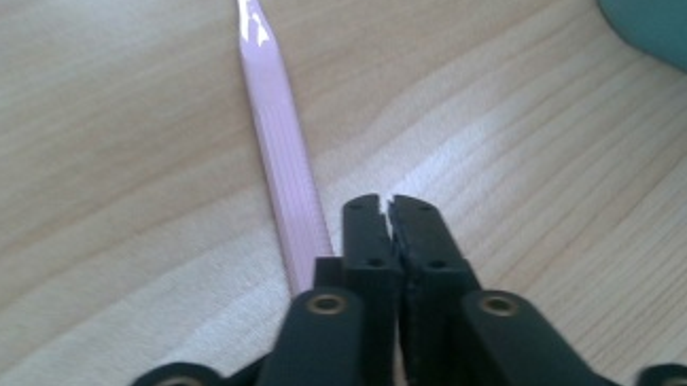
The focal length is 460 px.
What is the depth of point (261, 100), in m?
0.134
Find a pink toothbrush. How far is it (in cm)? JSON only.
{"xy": [278, 147], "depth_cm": 12.9}
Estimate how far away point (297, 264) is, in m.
0.118
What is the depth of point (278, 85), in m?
0.137
